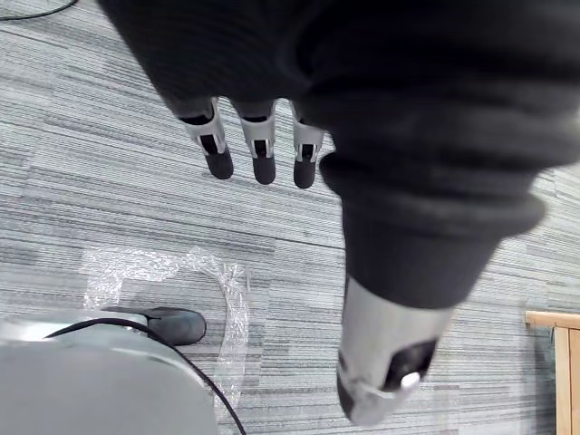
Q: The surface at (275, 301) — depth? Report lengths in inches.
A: 23.7 inches
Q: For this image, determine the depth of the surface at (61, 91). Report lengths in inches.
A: 20.4 inches
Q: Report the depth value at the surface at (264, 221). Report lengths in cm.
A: 61.4 centimetres
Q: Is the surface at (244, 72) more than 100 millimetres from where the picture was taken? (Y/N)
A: N
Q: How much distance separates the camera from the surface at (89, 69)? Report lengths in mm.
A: 539 millimetres
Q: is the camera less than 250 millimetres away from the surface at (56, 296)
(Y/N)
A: N
